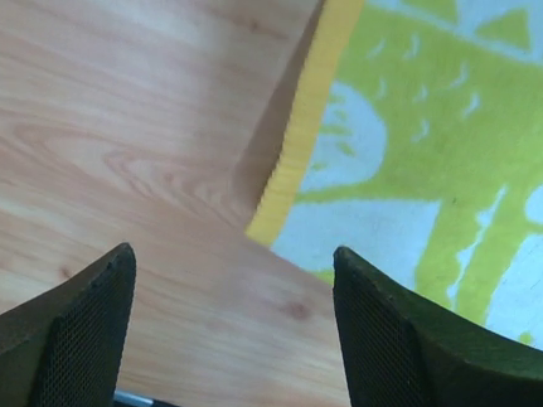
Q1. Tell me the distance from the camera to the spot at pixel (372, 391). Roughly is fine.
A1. approx. 11 cm

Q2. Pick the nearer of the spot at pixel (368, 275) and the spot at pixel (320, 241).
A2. the spot at pixel (368, 275)

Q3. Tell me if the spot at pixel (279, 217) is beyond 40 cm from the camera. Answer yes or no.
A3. no

